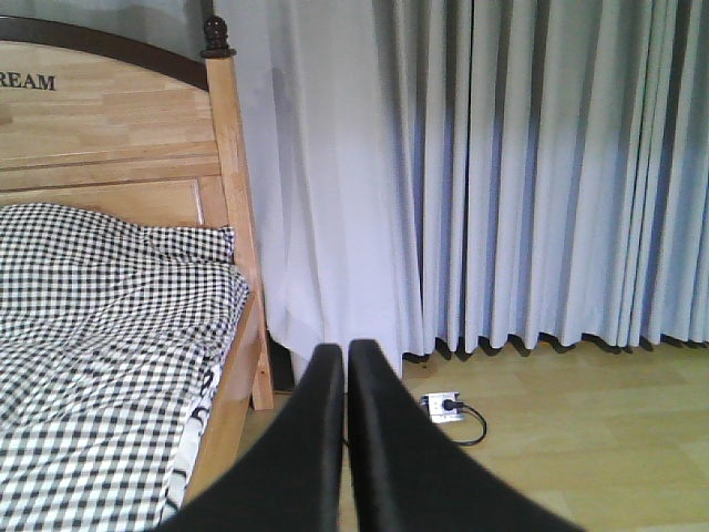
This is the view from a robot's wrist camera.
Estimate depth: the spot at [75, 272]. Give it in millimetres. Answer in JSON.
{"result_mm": 1269}

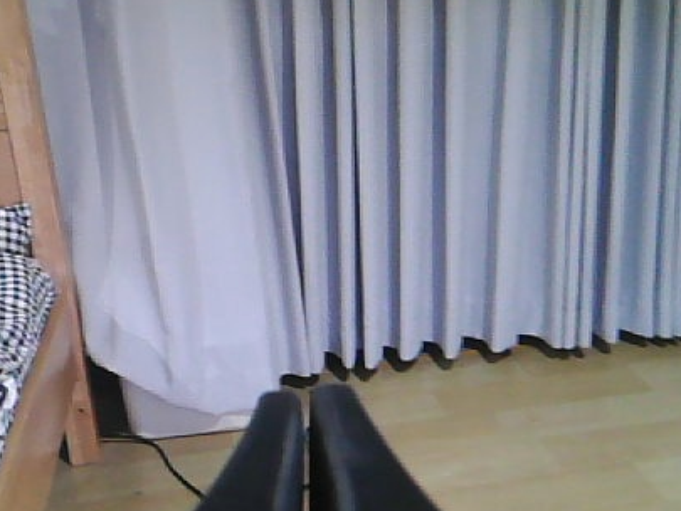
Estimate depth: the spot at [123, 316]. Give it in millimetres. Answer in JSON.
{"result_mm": 1719}

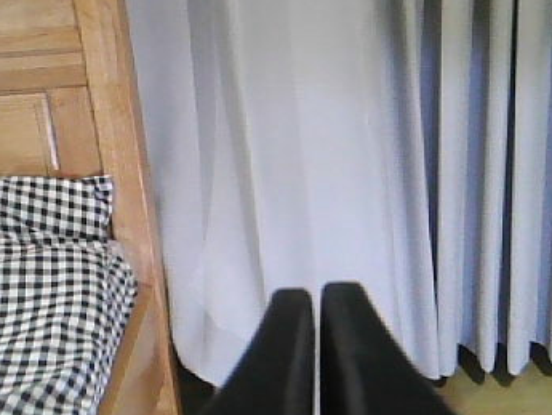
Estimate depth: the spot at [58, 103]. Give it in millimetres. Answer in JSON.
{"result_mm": 1213}

